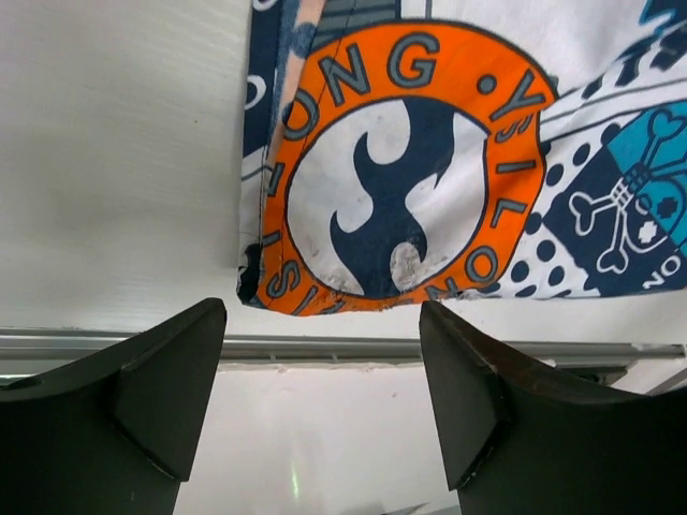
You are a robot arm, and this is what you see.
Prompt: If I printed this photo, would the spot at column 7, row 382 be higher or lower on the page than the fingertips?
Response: lower

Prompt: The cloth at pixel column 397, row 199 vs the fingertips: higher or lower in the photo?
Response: higher

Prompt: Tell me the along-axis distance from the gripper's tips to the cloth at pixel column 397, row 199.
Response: 2.9 in

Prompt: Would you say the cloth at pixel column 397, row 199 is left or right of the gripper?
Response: right

